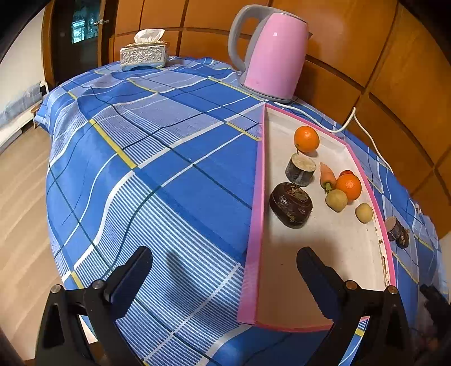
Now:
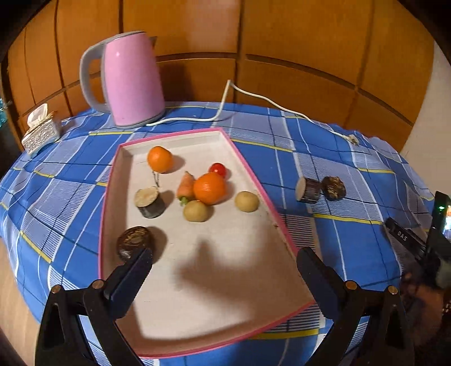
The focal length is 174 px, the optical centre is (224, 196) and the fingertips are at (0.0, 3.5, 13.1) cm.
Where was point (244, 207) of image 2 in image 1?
[362, 216]
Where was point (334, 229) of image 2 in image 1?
[397, 267]
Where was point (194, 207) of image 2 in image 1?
[341, 196]
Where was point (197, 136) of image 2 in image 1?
[327, 139]
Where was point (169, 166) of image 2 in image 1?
[311, 150]
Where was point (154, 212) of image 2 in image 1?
[304, 181]
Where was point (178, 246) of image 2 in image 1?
[320, 222]
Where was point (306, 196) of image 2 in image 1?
[392, 231]
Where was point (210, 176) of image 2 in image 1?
[354, 178]
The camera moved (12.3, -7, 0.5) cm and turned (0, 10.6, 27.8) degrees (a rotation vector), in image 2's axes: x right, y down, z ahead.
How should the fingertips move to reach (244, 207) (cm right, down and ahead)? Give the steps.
Match in image 1: (362, 216)
Lens distortion: too large to triangulate
Estimated depth: about 20.5 cm
Right of the camera = (x - centre x) * depth / focal length = (244 - 224) * 20.5 / 174 = 2.4 cm
Down from the camera = (y - centre y) * depth / focal length = (207 - 196) * 20.5 / 174 = 1.3 cm
From the fingertips = (right, down, depth) - fingertips = (2.4, 1.3, 20.5) - (0.0, 3.5, 13.1) = (2.4, -2.2, 7.4) cm
Between the fingers? no
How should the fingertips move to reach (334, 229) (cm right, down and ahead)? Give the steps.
Match in image 1: (397, 267)
Lens distortion: too large to triangulate
Estimated depth: about 20.9 cm
Right of the camera: about 15.8 cm
Down from the camera: about 4.7 cm
From the fingertips = (right, down, depth) - fingertips = (15.8, 4.7, 20.9) - (0.0, 3.5, 13.1) = (15.8, 1.2, 7.8) cm
Between the fingers? no
